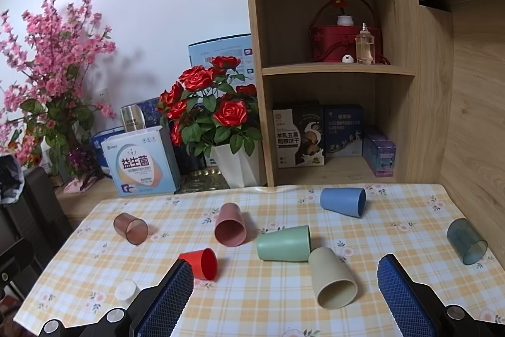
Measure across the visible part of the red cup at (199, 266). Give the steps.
True span ≈ 5.7 cm
Opposite edges: (196, 250), (202, 280)
Span in pixels = √((202 - 196)² + (280 - 250)²) = 31 px
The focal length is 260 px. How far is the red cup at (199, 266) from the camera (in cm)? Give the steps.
Depth = focal length · true span / span in pixels = 260 · 5.7 / 31 = 47.8 cm
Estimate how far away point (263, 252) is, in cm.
49.8
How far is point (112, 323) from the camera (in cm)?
6.4
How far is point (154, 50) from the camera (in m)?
0.856
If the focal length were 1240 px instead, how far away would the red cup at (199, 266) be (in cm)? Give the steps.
Depth = focal length · true span / span in pixels = 1240 · 5.7 / 31 = 228.0 cm
